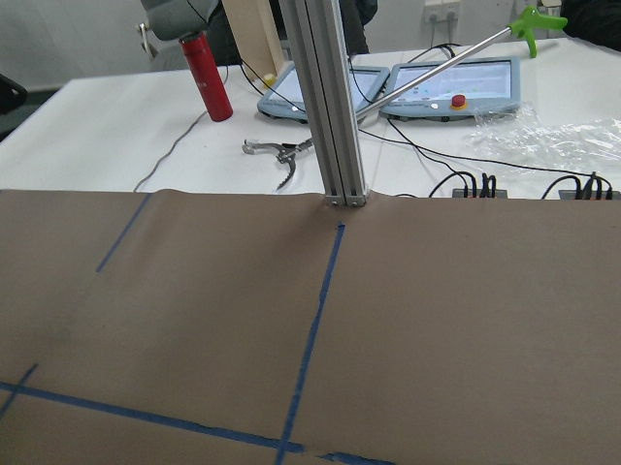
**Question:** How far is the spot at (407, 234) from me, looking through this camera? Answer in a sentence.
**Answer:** The spot at (407, 234) has a depth from the camera of 66.4 centimetres.

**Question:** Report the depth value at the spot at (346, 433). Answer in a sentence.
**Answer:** The distance from the camera to the spot at (346, 433) comes out to 49.2 centimetres.

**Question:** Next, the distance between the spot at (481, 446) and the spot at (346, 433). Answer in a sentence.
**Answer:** Measured in 3D, the distance from the spot at (481, 446) to the spot at (346, 433) is 13.9 centimetres.

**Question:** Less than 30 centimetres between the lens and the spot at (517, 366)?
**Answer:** No

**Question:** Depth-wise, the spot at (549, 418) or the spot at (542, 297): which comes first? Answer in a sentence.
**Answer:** Between the spot at (549, 418) and the spot at (542, 297), the one more in the foreground is the spot at (549, 418).

